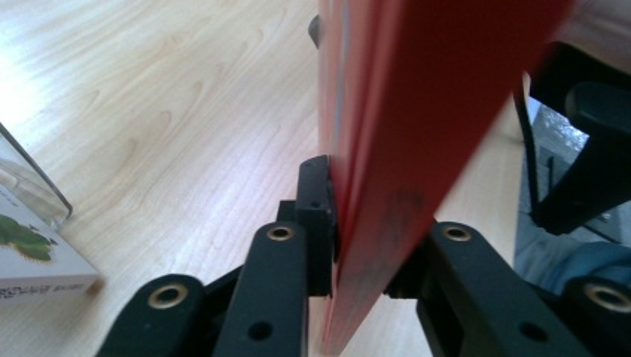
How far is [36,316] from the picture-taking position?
0.198 metres

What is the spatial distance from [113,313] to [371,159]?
230 mm

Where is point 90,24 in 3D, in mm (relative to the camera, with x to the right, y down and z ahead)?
(-236, -162, 336)

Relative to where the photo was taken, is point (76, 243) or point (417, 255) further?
point (76, 243)

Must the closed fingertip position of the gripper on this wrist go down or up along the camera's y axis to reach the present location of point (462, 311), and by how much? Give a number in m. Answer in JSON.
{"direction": "down", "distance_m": 0.022}

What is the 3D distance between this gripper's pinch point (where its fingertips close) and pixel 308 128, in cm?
22.6

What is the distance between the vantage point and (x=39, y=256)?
177 mm

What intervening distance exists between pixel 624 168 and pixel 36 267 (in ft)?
1.830

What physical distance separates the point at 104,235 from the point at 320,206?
8.55 inches

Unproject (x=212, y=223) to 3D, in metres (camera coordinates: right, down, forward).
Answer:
(-0.081, 0.036, 0.254)

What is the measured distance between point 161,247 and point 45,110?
0.163 metres

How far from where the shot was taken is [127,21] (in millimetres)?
351

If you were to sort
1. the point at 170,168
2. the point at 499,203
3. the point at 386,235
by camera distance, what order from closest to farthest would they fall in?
the point at 386,235 → the point at 170,168 → the point at 499,203

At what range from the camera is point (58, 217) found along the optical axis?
22.9 centimetres

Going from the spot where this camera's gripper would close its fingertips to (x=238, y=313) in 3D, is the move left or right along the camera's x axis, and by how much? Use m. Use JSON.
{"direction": "left", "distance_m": 0.022}

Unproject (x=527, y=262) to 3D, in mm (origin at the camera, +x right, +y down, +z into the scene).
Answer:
(236, 94, 358)

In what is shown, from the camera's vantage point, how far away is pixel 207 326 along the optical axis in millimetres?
60

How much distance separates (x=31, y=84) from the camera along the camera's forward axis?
283 millimetres

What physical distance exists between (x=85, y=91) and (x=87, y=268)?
0.573ft

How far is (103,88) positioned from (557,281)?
1.618 feet

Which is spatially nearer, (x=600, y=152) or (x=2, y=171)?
(x=2, y=171)

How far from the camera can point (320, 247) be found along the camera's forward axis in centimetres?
8.0

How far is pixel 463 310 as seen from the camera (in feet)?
0.186

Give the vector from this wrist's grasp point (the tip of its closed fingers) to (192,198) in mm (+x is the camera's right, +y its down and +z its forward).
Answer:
(-109, 14, 150)

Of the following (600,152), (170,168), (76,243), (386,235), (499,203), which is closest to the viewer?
(386,235)

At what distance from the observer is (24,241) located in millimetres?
178
